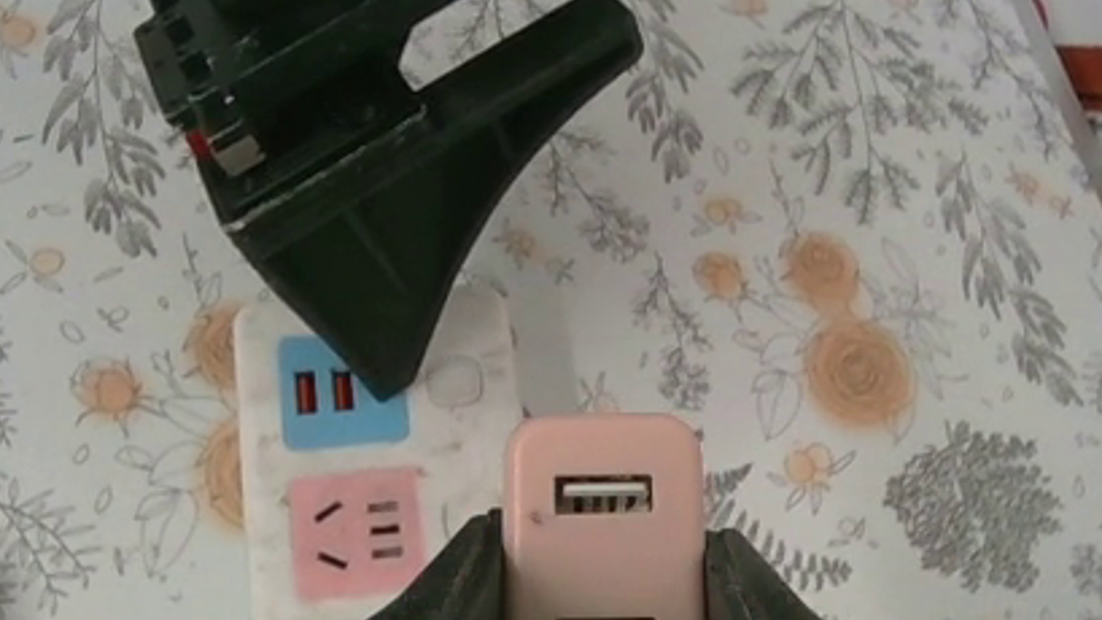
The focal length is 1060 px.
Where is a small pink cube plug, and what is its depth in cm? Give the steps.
Pixel: (604, 497)
Edges: (508, 573), (702, 570)
Size in pixels = √((702 - 508)² + (573 - 570)²) = 194 px
True size ≈ 2.4 cm
Distance from the camera = focal length · true size / size in pixels = 1060 · 2.4 / 194 = 13.1 cm
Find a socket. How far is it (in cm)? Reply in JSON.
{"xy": [354, 527], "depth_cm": 28.3}
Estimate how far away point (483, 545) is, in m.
0.13
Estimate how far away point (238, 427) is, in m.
0.32
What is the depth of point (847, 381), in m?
0.36
